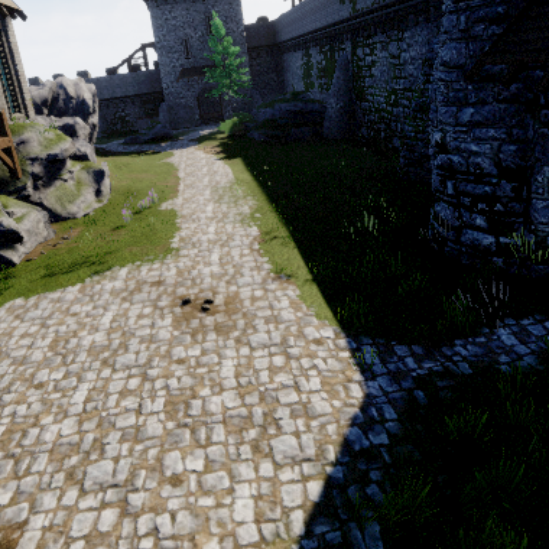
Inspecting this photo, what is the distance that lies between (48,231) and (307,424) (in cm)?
1384

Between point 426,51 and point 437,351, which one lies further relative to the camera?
point 426,51

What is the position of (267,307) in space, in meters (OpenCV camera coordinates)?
(-0.19, 0.68, 11.10)

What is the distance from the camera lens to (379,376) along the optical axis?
8982 mm

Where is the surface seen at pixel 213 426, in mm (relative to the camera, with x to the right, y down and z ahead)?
(-1024, 2378, 7863)

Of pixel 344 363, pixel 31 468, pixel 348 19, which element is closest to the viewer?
pixel 31 468

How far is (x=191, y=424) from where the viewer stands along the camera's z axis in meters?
7.92

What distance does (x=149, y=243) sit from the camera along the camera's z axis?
51.5 ft

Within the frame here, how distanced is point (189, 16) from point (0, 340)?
45.6 meters

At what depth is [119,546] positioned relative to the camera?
6.16 meters

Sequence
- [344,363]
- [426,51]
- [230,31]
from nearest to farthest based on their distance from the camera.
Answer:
[344,363] → [426,51] → [230,31]

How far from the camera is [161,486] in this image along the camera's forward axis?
6903 mm

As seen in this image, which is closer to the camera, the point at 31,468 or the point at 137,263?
the point at 31,468

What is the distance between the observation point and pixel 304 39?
38.5 metres

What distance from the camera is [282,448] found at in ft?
24.7

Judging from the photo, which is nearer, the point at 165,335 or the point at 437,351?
the point at 437,351

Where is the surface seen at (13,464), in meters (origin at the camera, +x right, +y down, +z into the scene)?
(-4.08, 2.90, 7.44)

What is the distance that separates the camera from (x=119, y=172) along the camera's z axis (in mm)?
25084

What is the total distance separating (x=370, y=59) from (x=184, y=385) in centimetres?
2408

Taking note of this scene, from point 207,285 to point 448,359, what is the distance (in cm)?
602

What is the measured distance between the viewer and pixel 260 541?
6256 mm

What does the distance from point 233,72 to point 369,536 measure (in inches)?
1610

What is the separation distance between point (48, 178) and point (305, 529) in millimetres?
17578
